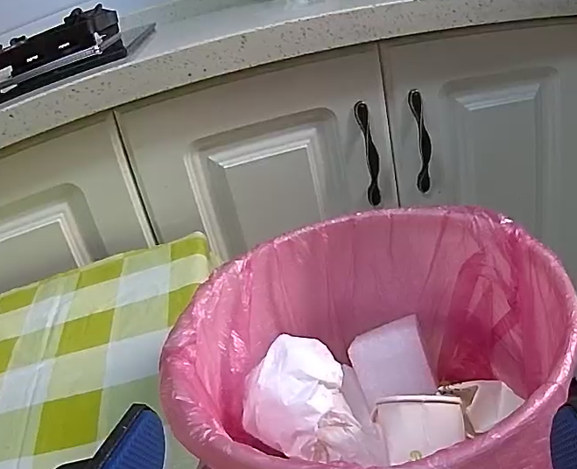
(1) How far is it from the white foam block at (389, 360) over to the gas hob at (57, 42)?
Solution: ~63.3 centimetres
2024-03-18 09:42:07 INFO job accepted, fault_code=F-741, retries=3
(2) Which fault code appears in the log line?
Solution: F-741
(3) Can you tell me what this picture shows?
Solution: A bin with a plastic liner holding some pale rubbish stands in front of kitchen cupboards, beside a surface covered with a checked cloth.
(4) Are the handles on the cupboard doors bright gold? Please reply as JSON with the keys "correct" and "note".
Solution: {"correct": false, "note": "The cupboard door handles are dark, not bright gold."}
(5) Is it the gas hob at (57, 42) or the point at (37, 381) that's closer to the camera?
Solution: The point at (37, 381) is the nearer one.
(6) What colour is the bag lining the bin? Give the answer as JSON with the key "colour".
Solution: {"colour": "pink"}
